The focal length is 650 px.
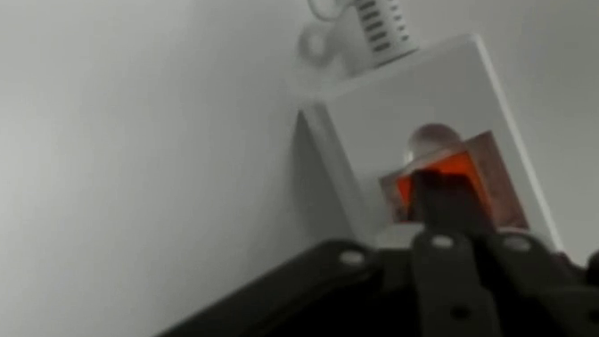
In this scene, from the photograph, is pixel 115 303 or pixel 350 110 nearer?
pixel 350 110

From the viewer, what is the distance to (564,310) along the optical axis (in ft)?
0.322

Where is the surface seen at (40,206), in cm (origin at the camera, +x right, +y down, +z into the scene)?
(-7.6, 1.1, 19.6)

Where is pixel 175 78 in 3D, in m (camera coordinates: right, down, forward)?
(-0.037, -0.027, 0.198)

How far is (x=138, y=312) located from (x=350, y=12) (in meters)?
0.112

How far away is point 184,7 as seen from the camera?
0.197 meters

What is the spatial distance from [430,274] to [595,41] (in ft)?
0.448

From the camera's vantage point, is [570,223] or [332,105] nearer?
[332,105]

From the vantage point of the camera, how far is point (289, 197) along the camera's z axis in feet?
0.667

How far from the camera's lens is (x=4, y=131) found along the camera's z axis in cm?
19.4

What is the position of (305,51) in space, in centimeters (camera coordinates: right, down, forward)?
(0.2, -3.6, 20.1)

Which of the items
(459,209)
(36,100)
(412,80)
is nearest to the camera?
(459,209)

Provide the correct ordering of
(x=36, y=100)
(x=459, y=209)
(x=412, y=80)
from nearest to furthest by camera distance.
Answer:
(x=459, y=209) → (x=412, y=80) → (x=36, y=100)

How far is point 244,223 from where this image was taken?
0.203 m

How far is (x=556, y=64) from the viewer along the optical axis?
0.209m

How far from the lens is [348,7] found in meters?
0.202

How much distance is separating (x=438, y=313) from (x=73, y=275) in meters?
0.134

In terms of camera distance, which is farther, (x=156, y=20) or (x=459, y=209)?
(x=156, y=20)

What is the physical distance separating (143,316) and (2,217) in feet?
0.166

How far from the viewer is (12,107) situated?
19.4 centimetres

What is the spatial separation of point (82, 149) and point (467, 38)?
11.5cm

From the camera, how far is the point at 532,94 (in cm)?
20.9

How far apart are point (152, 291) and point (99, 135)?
0.049 metres
